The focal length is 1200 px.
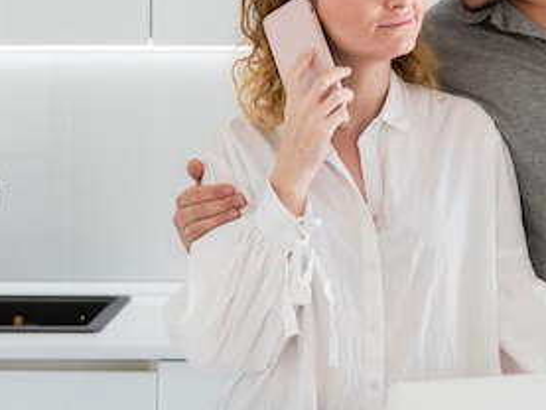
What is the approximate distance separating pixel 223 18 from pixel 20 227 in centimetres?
85

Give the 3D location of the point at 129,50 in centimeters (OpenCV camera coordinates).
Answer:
(-37, -40, 310)

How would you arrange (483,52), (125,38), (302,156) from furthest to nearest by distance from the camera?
(125,38)
(483,52)
(302,156)

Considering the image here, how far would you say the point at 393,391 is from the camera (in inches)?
39.3

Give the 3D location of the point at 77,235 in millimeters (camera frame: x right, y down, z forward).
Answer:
(-509, 79, 3181)

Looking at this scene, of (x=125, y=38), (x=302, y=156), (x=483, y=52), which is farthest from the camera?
(x=125, y=38)

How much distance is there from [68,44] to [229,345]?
1.39 meters

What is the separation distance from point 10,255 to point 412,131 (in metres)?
1.76

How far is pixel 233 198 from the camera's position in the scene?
161 centimetres

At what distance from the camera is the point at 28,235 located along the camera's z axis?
10.5 feet

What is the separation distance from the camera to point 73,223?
318 centimetres

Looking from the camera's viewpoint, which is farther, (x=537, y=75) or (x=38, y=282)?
(x=38, y=282)

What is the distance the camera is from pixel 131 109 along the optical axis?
3.16 metres

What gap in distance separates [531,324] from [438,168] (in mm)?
248

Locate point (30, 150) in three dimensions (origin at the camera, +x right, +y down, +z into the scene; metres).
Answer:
(-0.63, -0.14, 3.18)

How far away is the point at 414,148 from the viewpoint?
1.68 m

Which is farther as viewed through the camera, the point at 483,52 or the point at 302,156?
the point at 483,52

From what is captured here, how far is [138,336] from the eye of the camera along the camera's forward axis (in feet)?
8.53

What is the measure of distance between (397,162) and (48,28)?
4.40 feet

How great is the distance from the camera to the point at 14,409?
2.53 m

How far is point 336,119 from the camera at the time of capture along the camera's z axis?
154 cm

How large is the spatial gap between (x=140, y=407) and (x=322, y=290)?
1035 millimetres

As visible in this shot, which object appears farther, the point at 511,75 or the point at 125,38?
the point at 125,38
